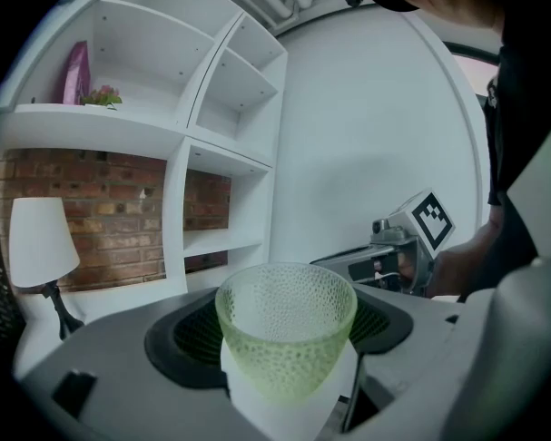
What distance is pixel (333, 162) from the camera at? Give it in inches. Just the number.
20.3
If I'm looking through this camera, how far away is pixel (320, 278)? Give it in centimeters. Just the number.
10.2
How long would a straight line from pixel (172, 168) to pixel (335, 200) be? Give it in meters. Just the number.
0.550
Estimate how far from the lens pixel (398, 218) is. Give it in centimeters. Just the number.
13.5
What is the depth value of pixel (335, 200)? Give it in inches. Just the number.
20.4
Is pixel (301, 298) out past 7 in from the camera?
no
